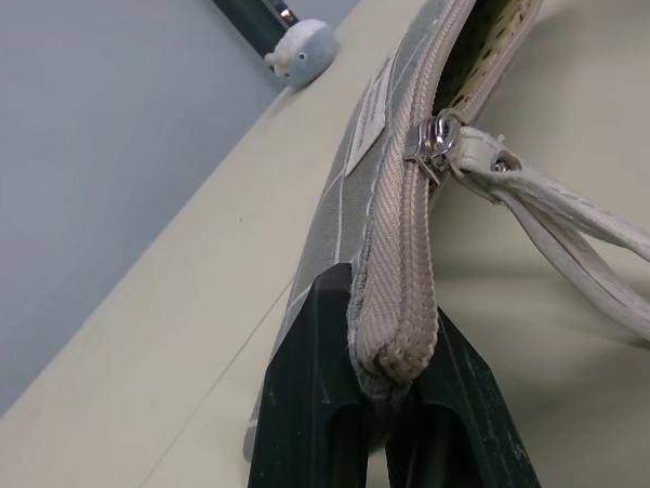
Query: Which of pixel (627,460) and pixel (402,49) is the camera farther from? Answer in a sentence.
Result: I think pixel (402,49).
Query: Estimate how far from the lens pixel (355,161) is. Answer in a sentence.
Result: I'd estimate 134mm.
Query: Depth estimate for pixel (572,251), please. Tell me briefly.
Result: About 88mm.
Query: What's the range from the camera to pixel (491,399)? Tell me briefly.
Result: Somewhere near 61mm.
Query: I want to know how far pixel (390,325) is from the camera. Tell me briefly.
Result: Estimated at 61mm.
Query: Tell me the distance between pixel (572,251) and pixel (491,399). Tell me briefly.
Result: About 44mm, straight-line.
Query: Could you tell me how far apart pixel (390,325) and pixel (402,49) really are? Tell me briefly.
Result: Looks like 115mm.
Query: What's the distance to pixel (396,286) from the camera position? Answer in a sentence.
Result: I'd say 65mm.
